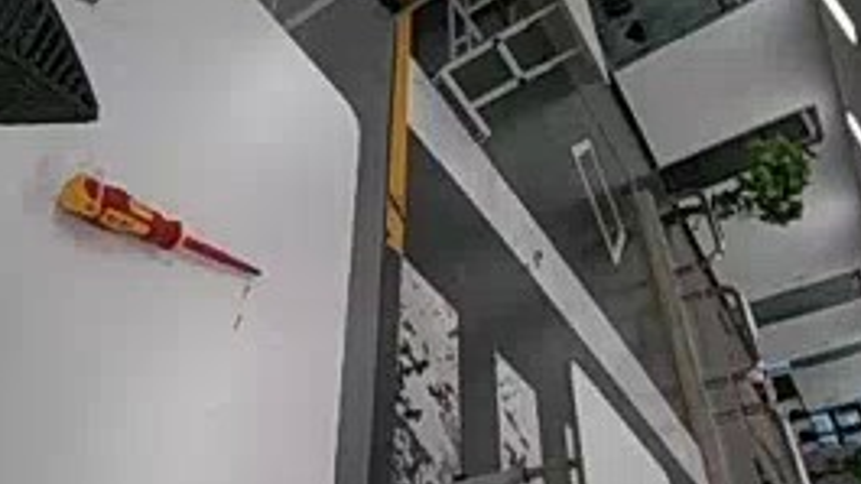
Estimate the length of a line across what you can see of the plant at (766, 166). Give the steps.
True size ≈ 82.4 cm
Edges: (756, 217), (773, 138)
Apparent size = √((773 - 756)² + (217 - 138)²) = 81 px
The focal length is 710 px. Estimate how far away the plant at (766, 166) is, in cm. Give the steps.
Distance from the camera = focal length · true size / apparent size = 710 · 82.4 / 81 = 722.3 cm
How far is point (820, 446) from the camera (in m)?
8.589
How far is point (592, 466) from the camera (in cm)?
127.0
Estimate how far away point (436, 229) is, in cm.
302.1
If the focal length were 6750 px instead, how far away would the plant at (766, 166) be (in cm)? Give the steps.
Distance from the camera = focal length · true size / apparent size = 6750 · 82.4 / 81 = 6866.7 cm
